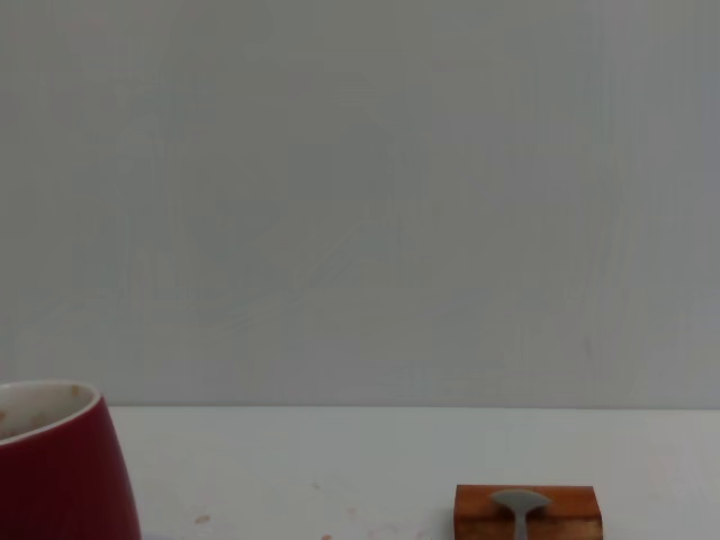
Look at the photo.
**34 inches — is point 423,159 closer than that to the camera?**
yes

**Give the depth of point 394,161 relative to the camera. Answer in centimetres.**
approximately 42.8 centimetres

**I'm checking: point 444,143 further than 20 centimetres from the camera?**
yes

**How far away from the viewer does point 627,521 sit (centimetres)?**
approximately 30.9 centimetres

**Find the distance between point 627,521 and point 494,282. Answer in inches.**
approximately 6.7 inches

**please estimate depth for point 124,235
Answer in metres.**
approximately 0.476 metres

